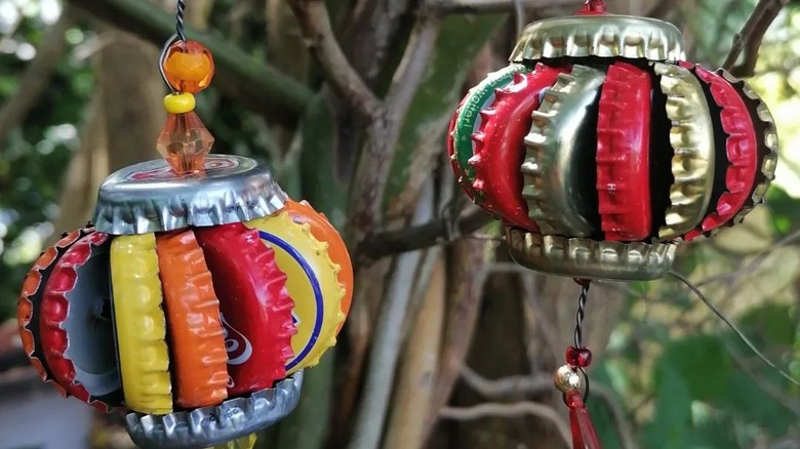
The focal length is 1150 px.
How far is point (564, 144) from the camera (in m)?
0.208
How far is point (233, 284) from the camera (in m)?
0.196
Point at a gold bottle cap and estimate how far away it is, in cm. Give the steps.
Pixel: (686, 151)
Endpoints: (684, 69), (688, 231)
Apparent span = √((688 - 684)² + (231 - 69)²) = 162 px
Physical span ≈ 2.9 cm
Depth = focal length · physical span / apparent span = 1150 · 2.9 / 162 = 20.6 cm
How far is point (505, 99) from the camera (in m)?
0.216
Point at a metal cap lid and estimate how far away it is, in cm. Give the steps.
Pixel: (185, 196)
Endpoints: (94, 208), (279, 188)
Apparent span = √((279 - 94)² + (208 - 188)²) = 186 px
Physical span ≈ 3.2 cm
Depth = focal length · physical span / apparent span = 1150 · 3.2 / 186 = 19.8 cm
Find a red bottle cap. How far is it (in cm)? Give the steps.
Pixel: (248, 305)
Endpoints: (232, 223), (267, 388)
Apparent span = √((267 - 232)² + (388 - 223)²) = 169 px
Physical span ≈ 2.9 cm
Depth = focal length · physical span / apparent span = 1150 · 2.9 / 169 = 19.7 cm
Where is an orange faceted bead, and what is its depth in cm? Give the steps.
Pixel: (185, 143)
Endpoints: (181, 114), (189, 172)
Apparent span = √((189 - 181)² + (172 - 114)²) = 59 px
Physical span ≈ 1.1 cm
Depth = focal length · physical span / apparent span = 1150 · 1.1 / 59 = 21.4 cm
